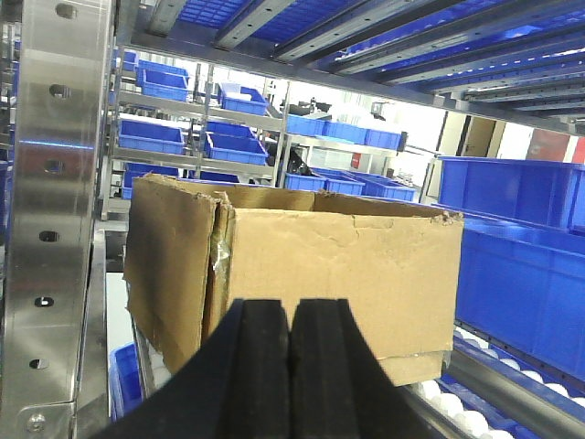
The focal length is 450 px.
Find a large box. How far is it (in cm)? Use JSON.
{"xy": [338, 264], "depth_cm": 43.8}
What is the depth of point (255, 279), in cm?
38.8
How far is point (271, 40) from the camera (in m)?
0.95
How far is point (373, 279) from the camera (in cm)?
46.8
